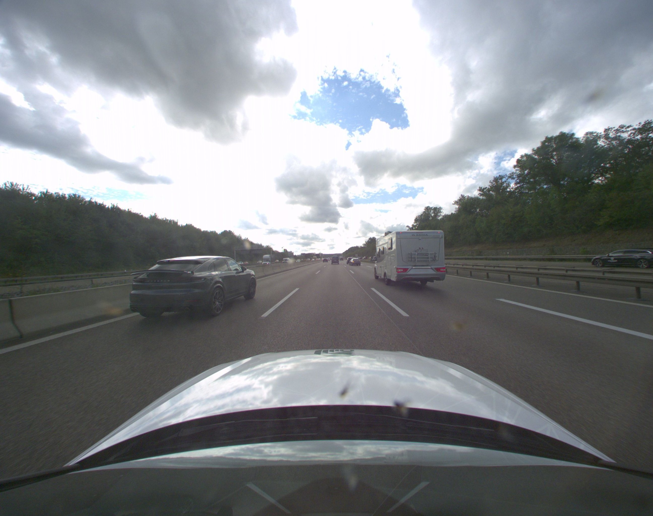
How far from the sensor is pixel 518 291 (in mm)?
10114

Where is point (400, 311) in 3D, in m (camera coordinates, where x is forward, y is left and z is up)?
(6.80, -1.93, -1.51)

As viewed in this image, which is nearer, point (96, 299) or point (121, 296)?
point (121, 296)

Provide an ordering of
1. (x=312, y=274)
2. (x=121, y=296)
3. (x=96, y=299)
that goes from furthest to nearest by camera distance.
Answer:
1. (x=312, y=274)
2. (x=96, y=299)
3. (x=121, y=296)

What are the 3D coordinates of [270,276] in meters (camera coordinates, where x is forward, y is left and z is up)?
(21.71, 5.39, -1.74)

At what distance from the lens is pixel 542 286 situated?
11.8 meters

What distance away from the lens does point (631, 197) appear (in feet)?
80.6

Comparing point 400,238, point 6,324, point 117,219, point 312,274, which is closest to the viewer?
point 6,324

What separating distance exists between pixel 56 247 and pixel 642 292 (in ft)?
240

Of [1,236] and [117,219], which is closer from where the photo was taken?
[1,236]

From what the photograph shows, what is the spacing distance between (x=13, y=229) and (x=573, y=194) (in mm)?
84941

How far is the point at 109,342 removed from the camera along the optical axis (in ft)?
13.3

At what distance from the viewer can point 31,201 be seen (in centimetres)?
4373

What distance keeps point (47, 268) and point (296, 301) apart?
58.0 meters

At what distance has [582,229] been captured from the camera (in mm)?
29335

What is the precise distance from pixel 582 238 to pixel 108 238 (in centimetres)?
8452

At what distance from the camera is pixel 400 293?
33.7ft

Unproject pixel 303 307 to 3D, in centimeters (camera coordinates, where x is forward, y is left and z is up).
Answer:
(757, 84, -156)

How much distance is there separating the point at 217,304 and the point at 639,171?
44.8 m

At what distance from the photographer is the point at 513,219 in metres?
41.3

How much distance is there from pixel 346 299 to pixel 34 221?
2485 inches

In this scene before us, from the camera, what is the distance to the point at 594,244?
26151mm
